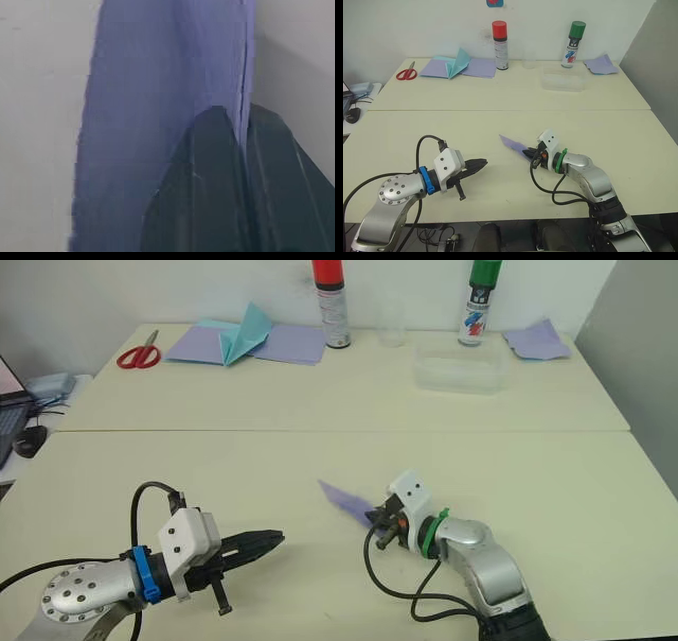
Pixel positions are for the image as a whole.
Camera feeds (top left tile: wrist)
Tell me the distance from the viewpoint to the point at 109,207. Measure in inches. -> approximately 3.8 in
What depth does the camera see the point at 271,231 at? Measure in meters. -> approximately 0.062 m
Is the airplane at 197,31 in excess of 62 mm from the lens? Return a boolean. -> true
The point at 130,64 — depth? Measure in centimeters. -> approximately 12.0 cm
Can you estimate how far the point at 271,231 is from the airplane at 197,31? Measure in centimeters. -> approximately 6.7 cm
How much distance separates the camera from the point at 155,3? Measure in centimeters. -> approximately 13.1 cm
